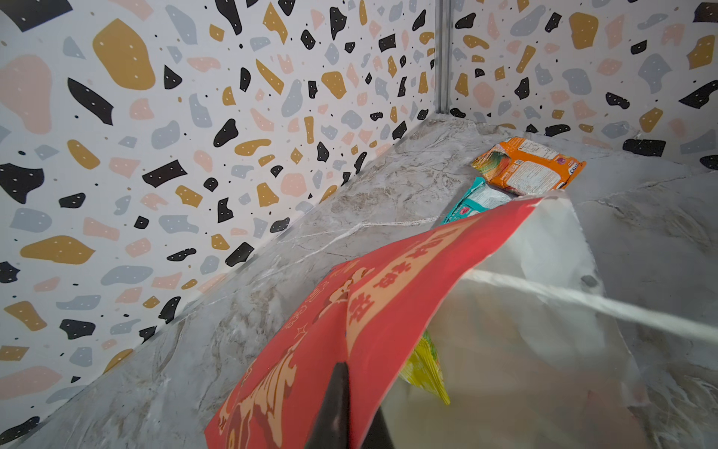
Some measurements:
depth to the point at (206,77) ... 36 cm
the point at (211,21) depth ... 34 cm
sensor-to-point at (173,203) distance ... 39 cm
